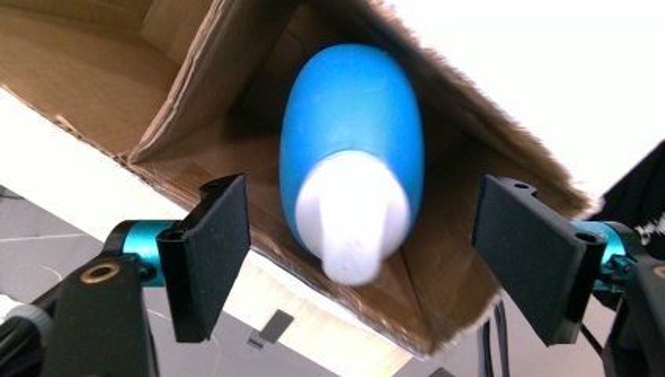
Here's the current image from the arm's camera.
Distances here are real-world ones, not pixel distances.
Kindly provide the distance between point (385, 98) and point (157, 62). Approx. 196 mm.
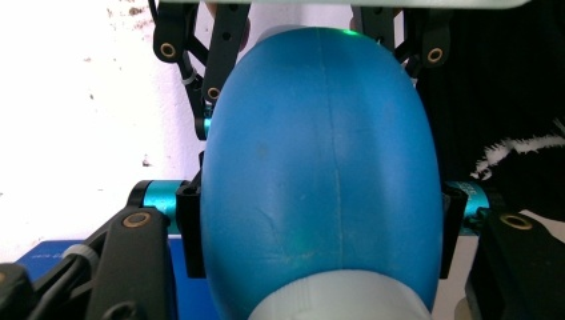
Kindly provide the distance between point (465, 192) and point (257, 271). Approx. 67 mm.
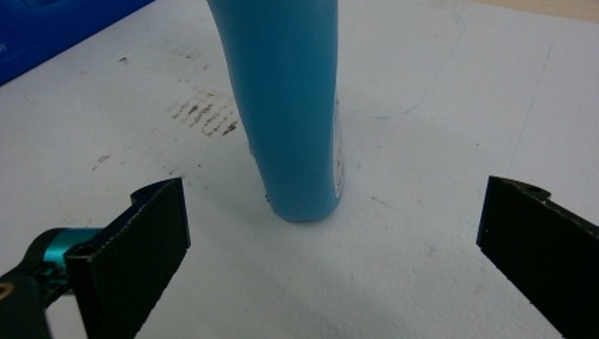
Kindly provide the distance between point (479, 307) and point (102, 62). Approx. 400 mm.
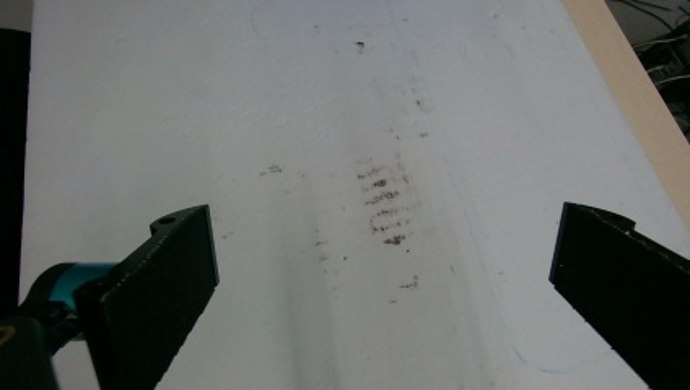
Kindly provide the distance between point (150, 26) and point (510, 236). Approx. 339 mm.
